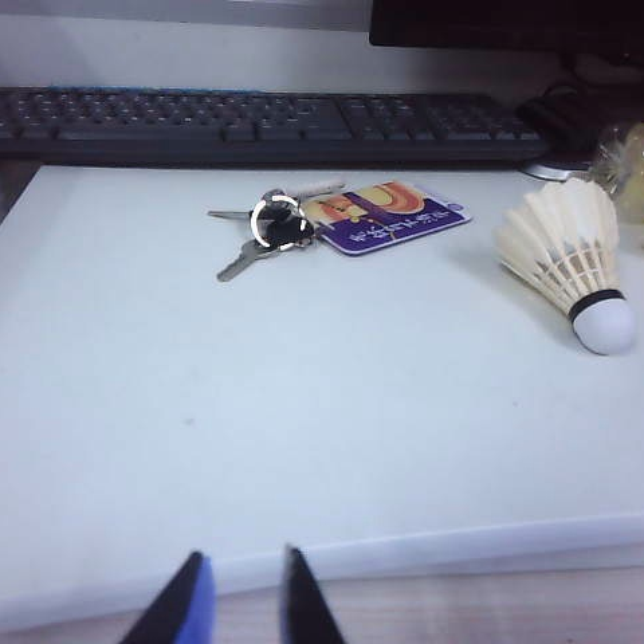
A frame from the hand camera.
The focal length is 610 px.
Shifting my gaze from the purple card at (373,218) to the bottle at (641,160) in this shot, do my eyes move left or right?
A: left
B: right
B
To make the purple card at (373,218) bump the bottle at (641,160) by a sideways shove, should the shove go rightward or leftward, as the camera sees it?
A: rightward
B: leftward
A
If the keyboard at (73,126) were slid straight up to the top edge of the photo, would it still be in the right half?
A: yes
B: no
B
